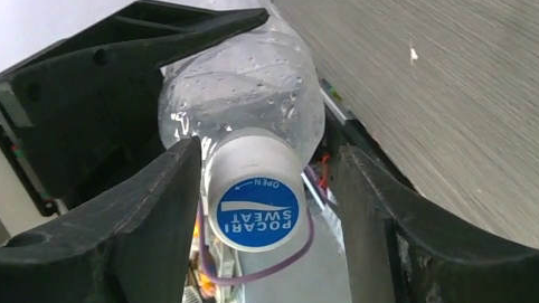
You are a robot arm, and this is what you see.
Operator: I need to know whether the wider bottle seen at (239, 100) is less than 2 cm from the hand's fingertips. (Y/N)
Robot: N
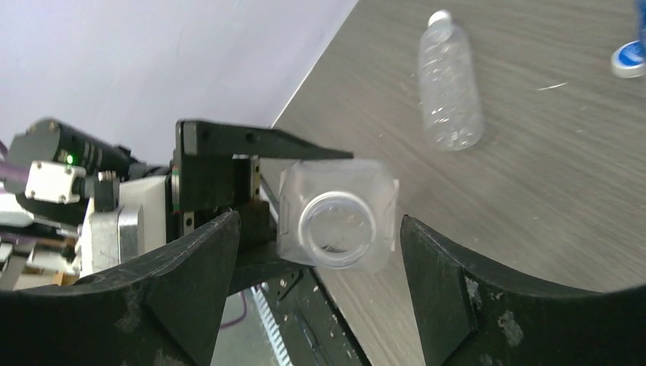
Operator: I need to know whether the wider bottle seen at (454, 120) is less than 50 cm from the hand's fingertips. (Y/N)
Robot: Y
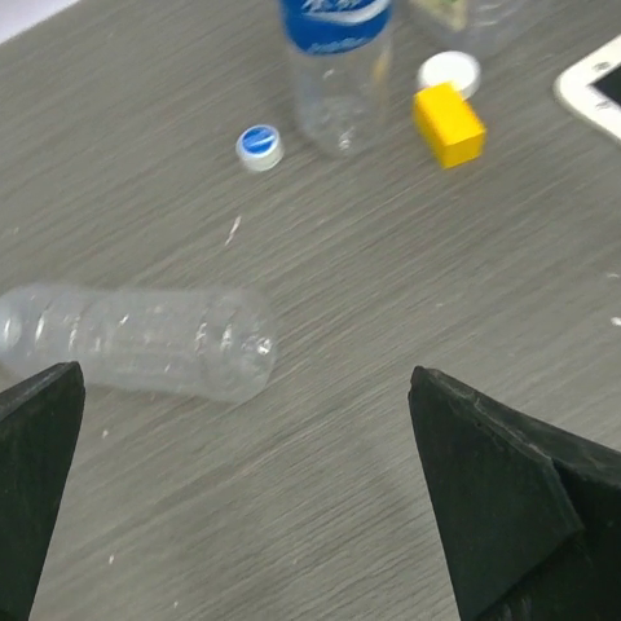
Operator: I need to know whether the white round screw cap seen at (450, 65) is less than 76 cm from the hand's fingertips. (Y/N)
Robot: Y
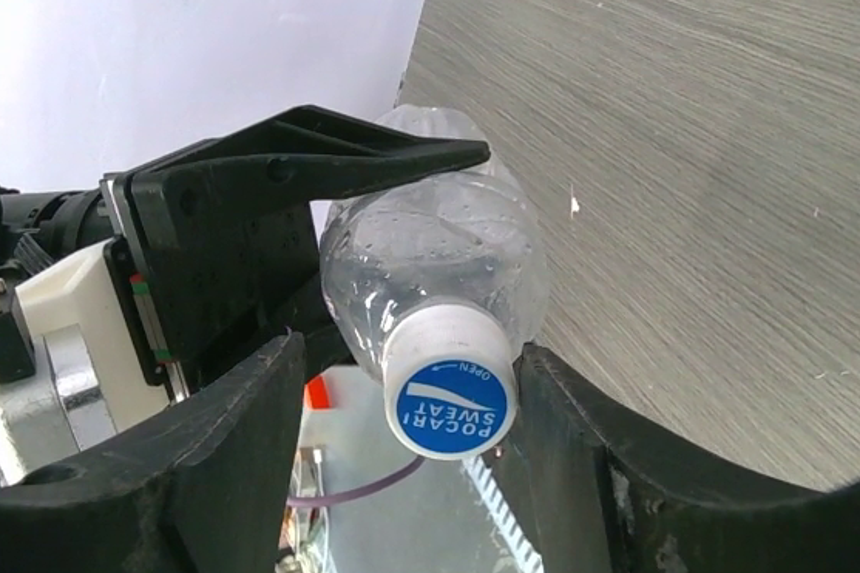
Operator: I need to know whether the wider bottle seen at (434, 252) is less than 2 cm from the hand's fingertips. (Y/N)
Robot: N
